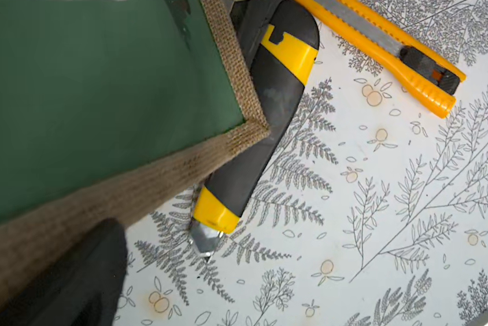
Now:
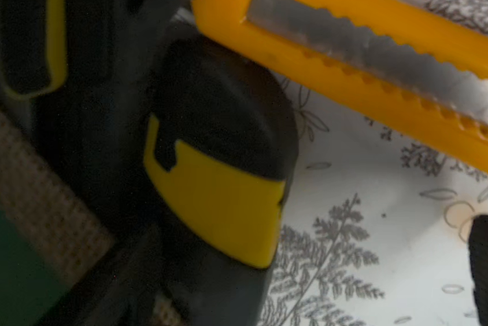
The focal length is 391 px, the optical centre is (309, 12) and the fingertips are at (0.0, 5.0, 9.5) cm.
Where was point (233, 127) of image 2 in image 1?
[302, 28]
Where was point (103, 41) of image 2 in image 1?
out of view
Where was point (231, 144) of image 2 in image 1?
[300, 33]
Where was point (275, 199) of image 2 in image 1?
[313, 56]
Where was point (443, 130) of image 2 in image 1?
[364, 44]
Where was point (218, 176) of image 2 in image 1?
[292, 41]
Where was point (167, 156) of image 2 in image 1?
[277, 38]
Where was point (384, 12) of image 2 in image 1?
out of view
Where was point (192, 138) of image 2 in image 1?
[288, 31]
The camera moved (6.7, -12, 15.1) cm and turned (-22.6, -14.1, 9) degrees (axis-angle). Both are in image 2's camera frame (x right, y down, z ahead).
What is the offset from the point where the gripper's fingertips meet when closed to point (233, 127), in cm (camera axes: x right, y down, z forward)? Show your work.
Same point in image 1: (302, 28)
Lens distortion: small
Without the rotation = (302, 28) rotated by (22.6, 14.1, -9) degrees = (393, -141)
Parallax in y = -141 - 127 = -268 px
Pixels from centre = -141 - 12 = -153 px
Depth = (focal length * move down - pixels from centre * move ahead) / parallax = (391 * (-12) - (-153) * 15.1) / (-268) = (-4692 - (-2310.3)) / (-268) = -2381.7 / (-268) = 8.9 cm
Right of the camera: about -1.7 cm
Down from the camera: about 2.4 cm
Offset = (right, down, depth) - fingertips = (-1.7, 2.4, 8.9) - (0.0, 5.0, 9.5) = (-1.7, -2.6, -0.6) cm
If I closed now, would that point be between the fingertips? no
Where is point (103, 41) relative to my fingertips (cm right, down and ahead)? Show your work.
Same point in image 1: out of view, so can't triangulate
Depth: about 8.1 cm
Right of the camera = (x - centre x) * depth / focal length = (103 - 309) * 8.1 / 391 = -4.3 cm
Down from the camera = (y - centre y) * depth / focal length = (41 - 12) * 8.1 / 391 = 0.6 cm
Offset = (right, down, depth) - fingertips = (-4.3, 0.6, 8.1) - (0.0, 5.0, 9.5) = (-4.3, -4.4, -1.4) cm
If I closed now, would that point be between the fingertips? no
